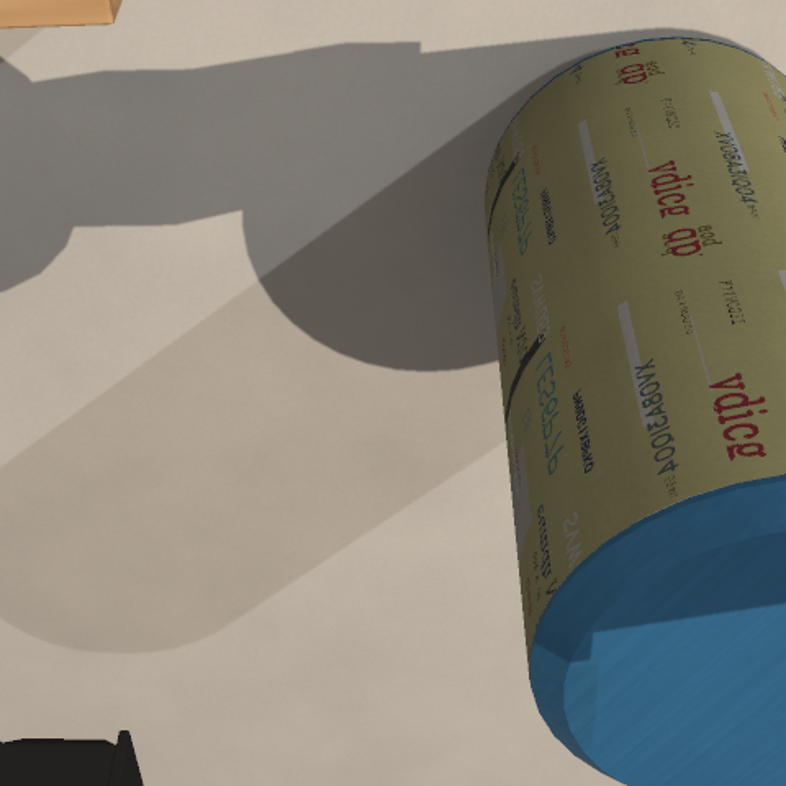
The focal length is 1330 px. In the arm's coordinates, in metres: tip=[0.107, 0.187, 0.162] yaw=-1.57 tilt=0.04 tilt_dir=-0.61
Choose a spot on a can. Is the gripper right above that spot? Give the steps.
Can: pixel (736, 444)
Where the gripper would land: (467, 58)
Error right in the image ≈ 0.028 m
Error up in the image ≈ 0.004 m
Image right, in the arm's axes = (cos(yaw), sin(yaw)) = (cos(-1.57), sin(-1.57)) = (0.001, -1.000)
Image up, in the arm's axes = (-sin(yaw), cos(yaw)) = (1.000, 0.001)
Move = error right × image right + error up × image up = 0.028 × (0.001, -1.000) + 0.004 × (1.000, 0.001) = (0.004, -0.028) m
Target = tip + move = (0.107, 0.187) + (0.004, -0.028) = (0.111, 0.159) m
Distance to move = √(0.004² + (-0.028)²) = 0.028 m
Lined up (within 0.02 m)? 0.028 ≥ 0.02, so no
